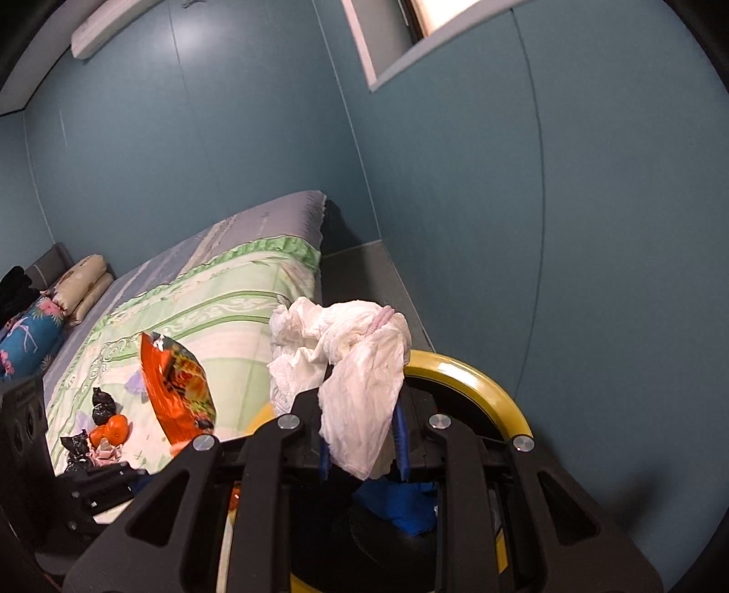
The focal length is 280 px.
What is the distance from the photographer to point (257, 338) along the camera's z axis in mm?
432

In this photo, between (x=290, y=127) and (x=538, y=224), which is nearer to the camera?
(x=538, y=224)

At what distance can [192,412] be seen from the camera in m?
0.156

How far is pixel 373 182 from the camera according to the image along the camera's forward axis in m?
1.304

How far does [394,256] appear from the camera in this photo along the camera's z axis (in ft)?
4.562

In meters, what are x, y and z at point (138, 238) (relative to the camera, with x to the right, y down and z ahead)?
(-1.614, -0.413, 1.488)

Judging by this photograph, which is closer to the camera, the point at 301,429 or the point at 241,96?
the point at 301,429

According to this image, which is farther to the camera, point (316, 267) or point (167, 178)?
point (167, 178)

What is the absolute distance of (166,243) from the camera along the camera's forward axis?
156.2 cm

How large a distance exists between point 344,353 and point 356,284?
1.348 m

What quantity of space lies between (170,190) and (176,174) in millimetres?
116

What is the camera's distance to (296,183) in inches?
59.79

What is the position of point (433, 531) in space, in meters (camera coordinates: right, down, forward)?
(0.099, 0.333, 0.285)

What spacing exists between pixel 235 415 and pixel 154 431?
0.524 ft

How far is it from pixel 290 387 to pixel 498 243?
11.78 inches

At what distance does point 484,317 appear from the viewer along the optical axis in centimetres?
43.4

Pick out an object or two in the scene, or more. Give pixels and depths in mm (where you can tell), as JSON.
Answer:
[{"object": "tissue", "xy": [360, 365], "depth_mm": 95}, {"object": "orange fruit", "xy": [114, 431]}, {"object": "orange wrapper", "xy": [178, 388], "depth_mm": 155}, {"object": "green floral cover", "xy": [219, 310], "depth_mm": 498}]

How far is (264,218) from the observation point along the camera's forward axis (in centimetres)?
119.6
